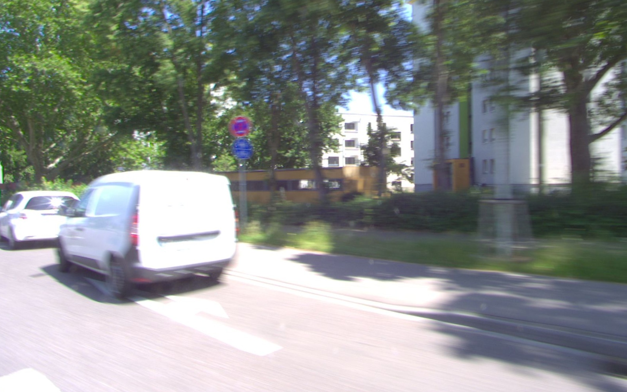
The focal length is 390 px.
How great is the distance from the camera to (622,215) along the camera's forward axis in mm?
8811

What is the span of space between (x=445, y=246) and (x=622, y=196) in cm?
551

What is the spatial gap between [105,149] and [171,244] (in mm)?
36167

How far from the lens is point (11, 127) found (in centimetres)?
3437

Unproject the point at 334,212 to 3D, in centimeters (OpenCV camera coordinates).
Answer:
(74, 55, 1345)

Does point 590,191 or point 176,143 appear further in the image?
point 176,143

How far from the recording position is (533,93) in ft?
40.0

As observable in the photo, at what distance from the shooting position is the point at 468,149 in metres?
39.0

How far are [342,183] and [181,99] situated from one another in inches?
339

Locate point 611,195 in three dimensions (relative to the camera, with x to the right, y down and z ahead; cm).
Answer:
(711, -1, 877)

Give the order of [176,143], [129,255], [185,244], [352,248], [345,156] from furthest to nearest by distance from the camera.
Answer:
1. [345,156]
2. [176,143]
3. [352,248]
4. [185,244]
5. [129,255]

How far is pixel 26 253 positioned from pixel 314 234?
277 inches

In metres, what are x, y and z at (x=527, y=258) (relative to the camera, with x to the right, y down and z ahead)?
(3.72, 1.04, 6.51)

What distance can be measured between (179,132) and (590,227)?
60.7 ft

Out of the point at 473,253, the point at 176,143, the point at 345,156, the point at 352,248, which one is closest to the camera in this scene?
the point at 473,253

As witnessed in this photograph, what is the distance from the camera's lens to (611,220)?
8.83 meters

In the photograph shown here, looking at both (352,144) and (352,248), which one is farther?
(352,144)

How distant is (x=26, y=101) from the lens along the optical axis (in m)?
26.8

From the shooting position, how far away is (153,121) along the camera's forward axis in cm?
2111

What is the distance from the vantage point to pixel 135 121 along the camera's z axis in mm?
20347

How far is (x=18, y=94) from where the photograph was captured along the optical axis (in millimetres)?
26666

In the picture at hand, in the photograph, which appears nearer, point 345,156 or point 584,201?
point 584,201

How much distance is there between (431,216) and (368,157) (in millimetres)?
17087
